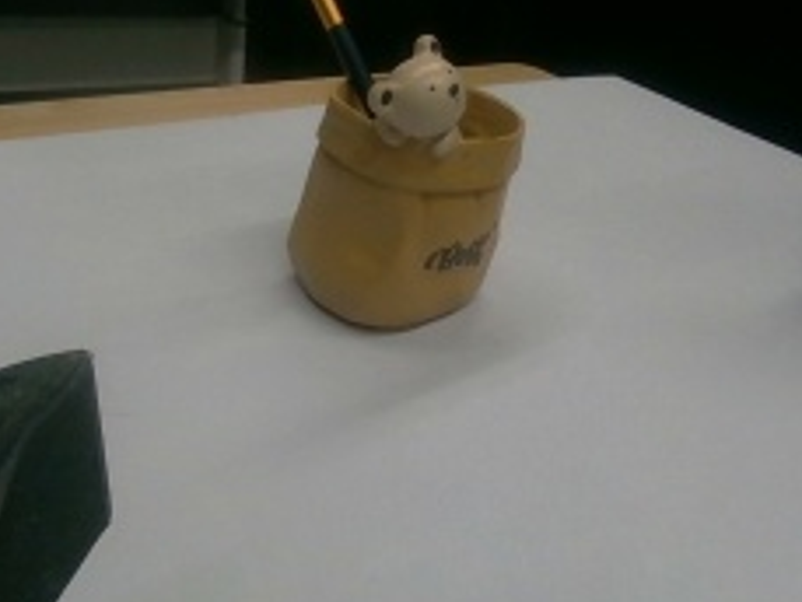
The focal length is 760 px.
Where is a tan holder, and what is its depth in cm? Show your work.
Pixel: (393, 236)
Opposite edges: (309, 176), (498, 230)
Size in pixels = sqrt((498 - 309)^2 + (230 - 176)^2) = 197 px
True size: about 7.5 cm
Depth = focal length * true size / size in pixels = 760 * 7.5 / 197 = 28.9 cm
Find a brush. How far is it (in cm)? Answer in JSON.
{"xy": [351, 61], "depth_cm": 28.3}
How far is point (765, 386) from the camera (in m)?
0.313
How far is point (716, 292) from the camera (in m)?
0.374
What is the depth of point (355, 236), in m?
0.276
